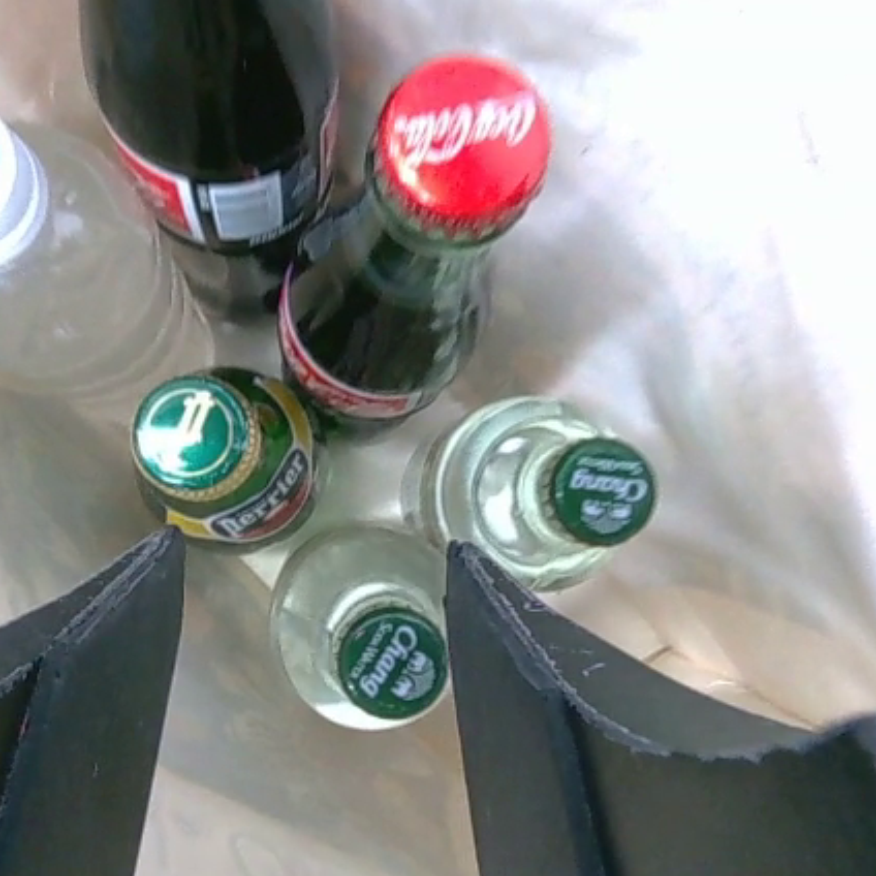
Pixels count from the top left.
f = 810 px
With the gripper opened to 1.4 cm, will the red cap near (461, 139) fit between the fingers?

no

